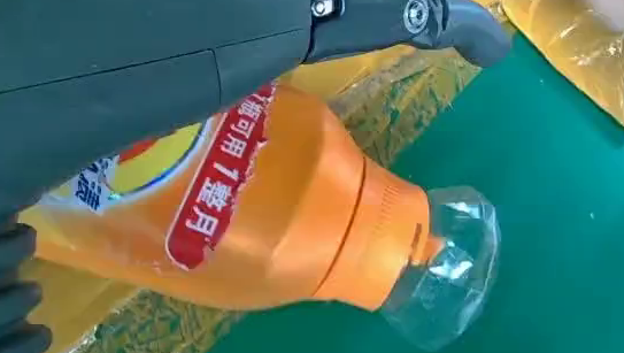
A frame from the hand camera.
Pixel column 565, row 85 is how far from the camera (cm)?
approx. 30.0 centimeters

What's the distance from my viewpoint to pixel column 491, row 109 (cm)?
approx. 28.0 centimeters

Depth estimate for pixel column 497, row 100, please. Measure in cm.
approx. 28.4 centimeters

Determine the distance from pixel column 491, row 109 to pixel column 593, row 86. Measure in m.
approx. 0.082 meters

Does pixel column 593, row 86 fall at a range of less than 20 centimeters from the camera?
no

